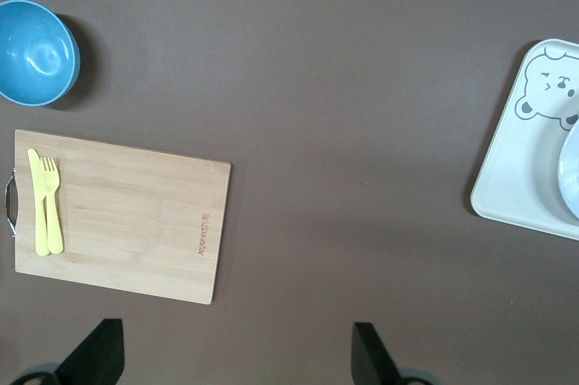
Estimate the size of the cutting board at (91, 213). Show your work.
Actual size ≈ 34.4 cm
Endpoints: (11, 201), (222, 234)
Apparent size = √((222 - 11)² + (234 - 201)²) = 214 px
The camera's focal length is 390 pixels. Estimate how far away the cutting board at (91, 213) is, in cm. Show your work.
Distance = focal length × actual size / apparent size = 390 × 34.4 / 214 = 62.7 cm
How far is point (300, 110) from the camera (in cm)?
57.6
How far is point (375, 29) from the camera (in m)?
0.546
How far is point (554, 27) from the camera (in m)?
0.539
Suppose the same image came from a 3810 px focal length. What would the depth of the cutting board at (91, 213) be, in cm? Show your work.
Distance = focal length × actual size / apparent size = 3810 × 34.4 / 214 = 612.4 cm
